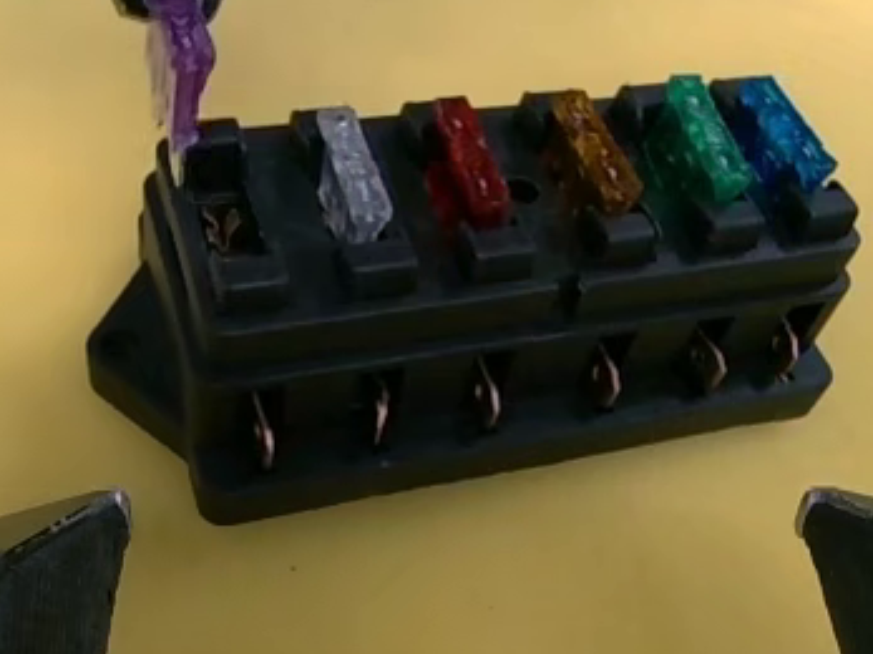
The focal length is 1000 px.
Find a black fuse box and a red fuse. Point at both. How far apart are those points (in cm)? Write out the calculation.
Black fuse box: pixel (318, 371), depth ≈ 12.1 cm
Red fuse: pixel (469, 169), depth ≈ 12.7 cm
Gap in the image plane ≈ 3.2 cm
Depth gap = 12.7 - 12.1 = 0.6 cm
Total distance = sqrt(gap in the image plane^2 + depth gap^2) = sqrt(3.2^2 + 0.6^2) = 3.3 cm
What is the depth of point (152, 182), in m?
0.13
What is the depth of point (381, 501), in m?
0.14
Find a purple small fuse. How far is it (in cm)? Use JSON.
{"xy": [179, 31], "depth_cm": 11.9}
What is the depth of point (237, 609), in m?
0.12
